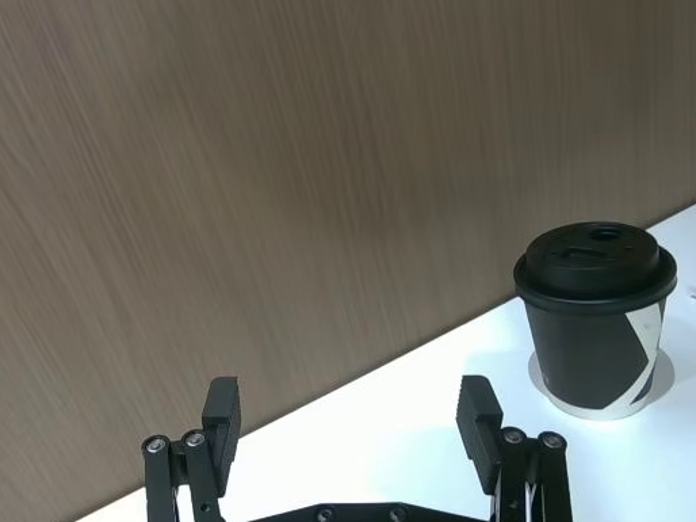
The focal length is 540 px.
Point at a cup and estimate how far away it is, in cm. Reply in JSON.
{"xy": [596, 324], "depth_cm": 29.5}
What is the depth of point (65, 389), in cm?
35.2
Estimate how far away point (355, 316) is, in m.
0.432
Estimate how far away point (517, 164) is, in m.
0.458
